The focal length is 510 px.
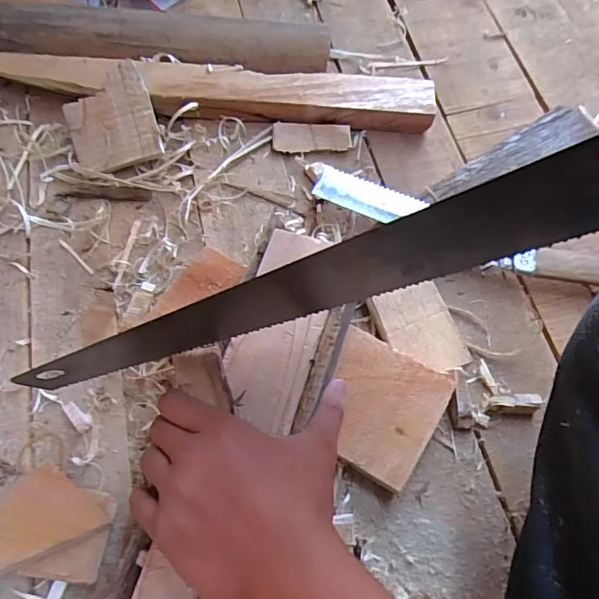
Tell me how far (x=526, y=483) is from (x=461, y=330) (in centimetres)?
12.9

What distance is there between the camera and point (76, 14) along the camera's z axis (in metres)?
0.54

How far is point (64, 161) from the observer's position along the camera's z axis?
0.51m

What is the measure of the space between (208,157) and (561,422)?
15.43 inches

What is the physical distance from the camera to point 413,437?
37.4cm

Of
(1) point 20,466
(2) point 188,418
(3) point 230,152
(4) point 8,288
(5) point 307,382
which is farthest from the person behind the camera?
(3) point 230,152

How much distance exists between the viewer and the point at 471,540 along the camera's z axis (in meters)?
0.37

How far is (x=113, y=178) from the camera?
19.17 inches

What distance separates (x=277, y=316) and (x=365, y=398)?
0.375ft

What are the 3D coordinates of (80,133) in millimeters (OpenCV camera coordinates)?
(-214, -162, 496)

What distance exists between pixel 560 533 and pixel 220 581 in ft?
0.61

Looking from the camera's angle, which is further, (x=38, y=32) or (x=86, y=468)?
(x=38, y=32)

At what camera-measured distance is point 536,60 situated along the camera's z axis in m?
0.58

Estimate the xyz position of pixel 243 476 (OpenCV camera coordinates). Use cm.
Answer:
(-3.0, 9.4, 26.9)

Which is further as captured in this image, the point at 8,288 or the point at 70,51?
the point at 70,51

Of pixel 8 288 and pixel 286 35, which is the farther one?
pixel 286 35

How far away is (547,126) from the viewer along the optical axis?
20.25 inches

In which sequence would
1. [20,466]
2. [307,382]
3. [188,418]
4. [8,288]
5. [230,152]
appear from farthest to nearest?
[230,152], [8,288], [20,466], [307,382], [188,418]

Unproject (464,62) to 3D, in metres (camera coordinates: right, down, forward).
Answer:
(0.184, -0.264, 0.566)

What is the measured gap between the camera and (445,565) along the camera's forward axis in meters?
0.36

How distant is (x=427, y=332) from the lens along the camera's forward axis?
1.380 feet

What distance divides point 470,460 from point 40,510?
12.33 inches

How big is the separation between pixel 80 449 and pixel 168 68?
38.1cm
